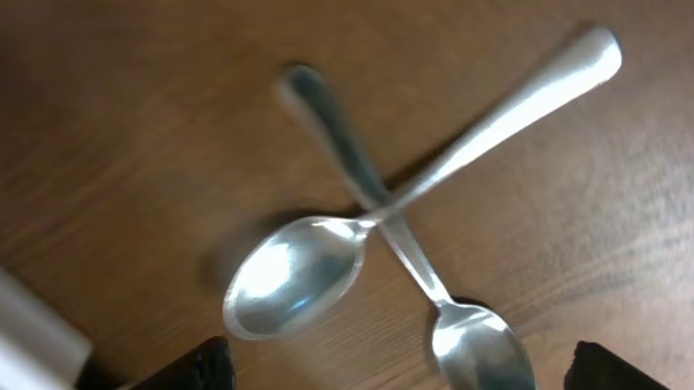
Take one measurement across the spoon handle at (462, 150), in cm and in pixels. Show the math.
Actual size ≈ 12.6 cm
Endpoints: (365, 220), (616, 41)
Apparent size = sqrt((616 - 365)^2 + (220 - 41)^2) = 308 px
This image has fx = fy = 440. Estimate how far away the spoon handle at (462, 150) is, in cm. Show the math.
Depth = focal length * actual size / apparent size = 440 * 12.6 / 308 = 18.0 cm
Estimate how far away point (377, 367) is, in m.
0.22
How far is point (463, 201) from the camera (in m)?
0.19
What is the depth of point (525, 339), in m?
0.22
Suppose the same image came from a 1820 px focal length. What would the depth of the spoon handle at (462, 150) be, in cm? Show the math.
Depth = focal length * actual size / apparent size = 1820 * 12.6 / 308 = 74.5 cm
